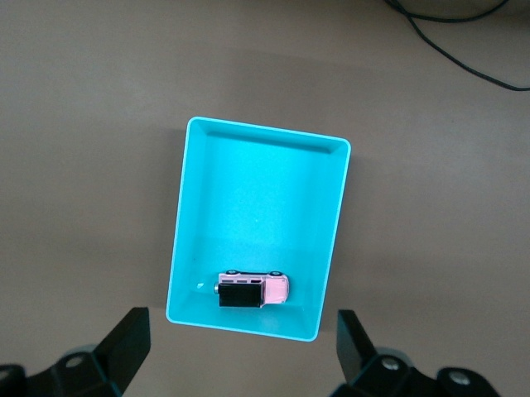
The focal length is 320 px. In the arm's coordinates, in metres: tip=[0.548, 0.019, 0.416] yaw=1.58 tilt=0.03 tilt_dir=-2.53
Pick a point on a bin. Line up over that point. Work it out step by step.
Bin: at (257, 198)
Going straight down, the gripper lands at: (262, 211)
Error right in the picture ≈ -0.008 m
Error up in the picture ≈ 0.024 m
Picture right, in the arm's axes = (cos(yaw), sin(yaw)) = (cos(1.58), sin(1.58)) = (-0.009, 1.000)
Picture up, in the arm's axes = (-sin(yaw), cos(yaw)) = (-1.000, -0.009)
Move = error right × picture right + error up × picture up = -0.008 × (-0.009, 1.000) + 0.024 × (-1.000, -0.009) = (-0.024, -0.008) m
New position = tip + move = (0.548, 0.019) + (-0.024, -0.008) = (0.524, 0.011) m
Distance to move = √((-0.024)² + (-0.008)²) = 0.025 m
Lined up to begin with (within 0.02 m)? 0.025 ≥ 0.02, so no
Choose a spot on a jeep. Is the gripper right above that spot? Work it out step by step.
Jeep: at (252, 290)
Going straight down, the gripper lands at: (262, 211)
Error right in the picture ≈ -0.018 m
Error up in the picture ≈ -0.130 m
Picture right, in the arm's axes = (cos(yaw), sin(yaw)) = (cos(1.58), sin(1.58)) = (-0.009, 1.000)
Picture up, in the arm's axes = (-sin(yaw), cos(yaw)) = (-1.000, -0.009)
Move = error right × picture right + error up × picture up = -0.018 × (-0.009, 1.000) + (-0.130) × (-1.000, -0.009) = (0.130, -0.017) m
New position = tip + move = (0.548, 0.019) + (0.130, -0.017) = (0.678, 0.002) m
Distance to move = √(0.130² + (-0.017)²) = 0.131 m
Lined up (within 0.02 m)? 0.131 ≥ 0.02, so no
